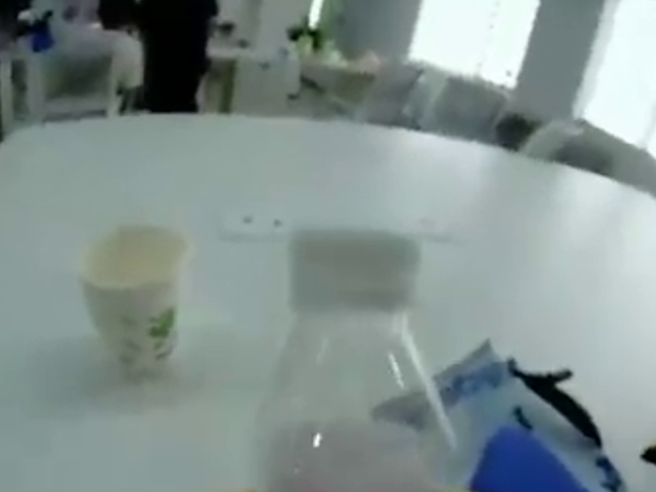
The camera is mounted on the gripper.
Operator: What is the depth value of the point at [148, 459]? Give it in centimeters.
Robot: Approximately 20 centimeters
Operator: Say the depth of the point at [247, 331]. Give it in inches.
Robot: Approximately 12 inches
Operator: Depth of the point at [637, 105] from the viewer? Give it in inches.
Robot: Approximately 78 inches
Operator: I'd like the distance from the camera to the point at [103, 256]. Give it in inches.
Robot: Approximately 9 inches
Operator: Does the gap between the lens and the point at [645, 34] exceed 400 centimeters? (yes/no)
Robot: No
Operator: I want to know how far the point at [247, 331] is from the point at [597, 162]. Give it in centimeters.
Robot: Approximately 272 centimeters
